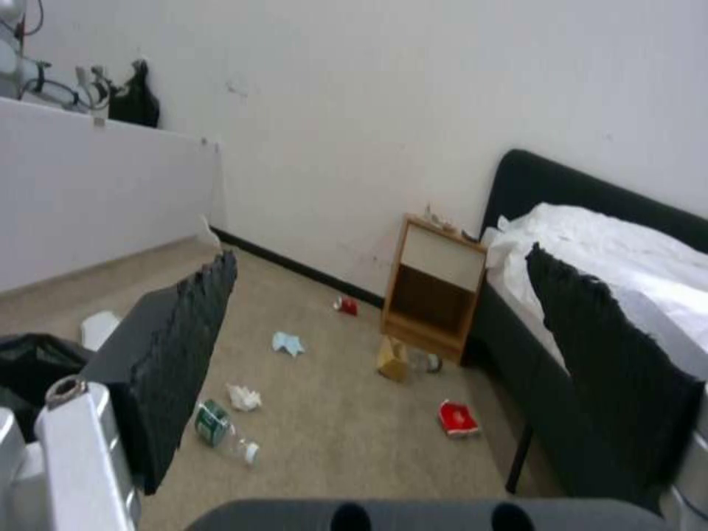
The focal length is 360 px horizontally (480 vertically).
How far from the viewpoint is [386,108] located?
1.881 meters

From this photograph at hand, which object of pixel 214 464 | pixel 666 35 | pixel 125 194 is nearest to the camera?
pixel 214 464

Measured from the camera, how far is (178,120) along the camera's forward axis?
6.575 ft

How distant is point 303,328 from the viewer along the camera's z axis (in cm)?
148.1

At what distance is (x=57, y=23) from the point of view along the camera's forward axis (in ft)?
6.580

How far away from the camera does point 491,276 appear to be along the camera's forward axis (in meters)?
1.585

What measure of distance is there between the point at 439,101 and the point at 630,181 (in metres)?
1.010

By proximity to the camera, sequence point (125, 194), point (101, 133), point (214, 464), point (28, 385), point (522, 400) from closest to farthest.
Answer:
point (28, 385), point (214, 464), point (522, 400), point (101, 133), point (125, 194)

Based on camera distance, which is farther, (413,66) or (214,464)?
(413,66)

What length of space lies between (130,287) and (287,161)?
0.960 metres

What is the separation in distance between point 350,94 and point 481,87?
0.669 metres

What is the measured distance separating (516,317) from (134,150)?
1477mm

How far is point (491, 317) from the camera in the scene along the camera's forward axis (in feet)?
4.789

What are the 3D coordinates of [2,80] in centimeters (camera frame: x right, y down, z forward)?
(-115.3, -45.2, 117.0)

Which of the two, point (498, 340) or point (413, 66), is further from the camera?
point (413, 66)

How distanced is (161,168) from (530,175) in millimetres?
1745

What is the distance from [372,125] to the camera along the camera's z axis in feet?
6.242

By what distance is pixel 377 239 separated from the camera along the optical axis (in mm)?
1974

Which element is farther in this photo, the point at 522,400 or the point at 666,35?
the point at 666,35

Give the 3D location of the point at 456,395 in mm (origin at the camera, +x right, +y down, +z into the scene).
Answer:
(406, 390, 1415)

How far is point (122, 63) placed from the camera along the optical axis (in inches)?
78.58

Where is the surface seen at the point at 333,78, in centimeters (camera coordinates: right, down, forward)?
(-11.1, -74.2, 189.4)

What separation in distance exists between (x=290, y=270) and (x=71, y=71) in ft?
4.954
